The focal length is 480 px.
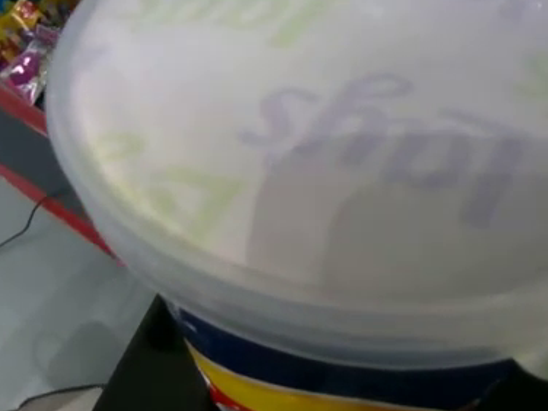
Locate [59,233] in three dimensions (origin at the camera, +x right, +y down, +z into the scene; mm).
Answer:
(-570, 77, 1280)

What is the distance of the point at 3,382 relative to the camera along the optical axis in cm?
114.8

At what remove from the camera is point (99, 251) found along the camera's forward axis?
4.137ft

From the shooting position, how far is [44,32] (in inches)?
36.29

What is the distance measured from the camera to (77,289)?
1229mm

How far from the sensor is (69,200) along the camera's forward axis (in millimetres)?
1232

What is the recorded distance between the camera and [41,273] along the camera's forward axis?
1.249 metres

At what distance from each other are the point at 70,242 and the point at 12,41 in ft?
1.753

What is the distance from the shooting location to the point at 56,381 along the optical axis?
114.8 cm

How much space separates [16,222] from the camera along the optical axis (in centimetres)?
129.9

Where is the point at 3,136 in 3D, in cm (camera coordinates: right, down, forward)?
(-73.3, -18.6, 132.1)
